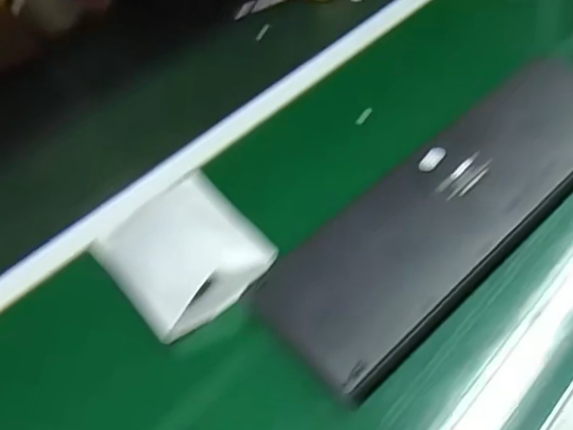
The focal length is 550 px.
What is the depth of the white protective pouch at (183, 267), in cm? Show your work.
Edges: (130, 301), (241, 213)
Real size ≈ 12.9 cm
Size in pixels = √((241 - 130)² + (301 - 213)²) = 142 px
Depth = focal length · real size / size in pixels = 550 · 12.9 / 142 = 50.0 cm
